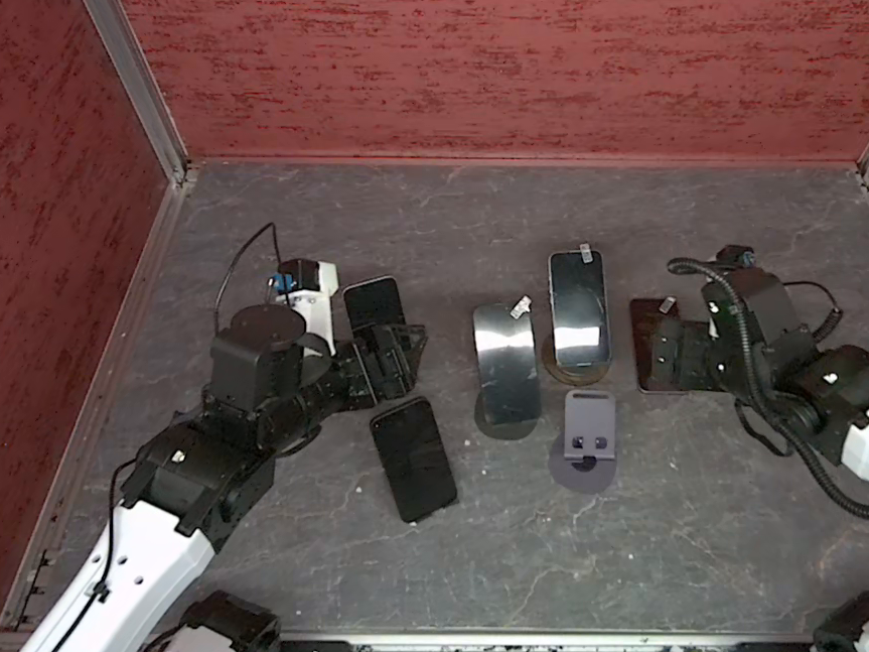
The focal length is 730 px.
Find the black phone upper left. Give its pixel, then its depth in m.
(367, 304), 0.912 m
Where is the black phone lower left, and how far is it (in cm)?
(412, 434), 81.7 cm
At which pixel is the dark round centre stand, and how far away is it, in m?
(510, 431), 0.924 m
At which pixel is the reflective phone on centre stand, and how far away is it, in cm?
(509, 405), 88.5 cm
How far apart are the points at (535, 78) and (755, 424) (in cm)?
58.9
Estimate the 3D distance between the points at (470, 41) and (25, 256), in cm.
64.2
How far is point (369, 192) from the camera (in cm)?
119.8
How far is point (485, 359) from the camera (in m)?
0.896
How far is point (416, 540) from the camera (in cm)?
84.7
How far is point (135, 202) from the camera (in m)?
1.148
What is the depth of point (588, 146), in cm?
124.3
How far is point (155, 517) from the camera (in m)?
0.496
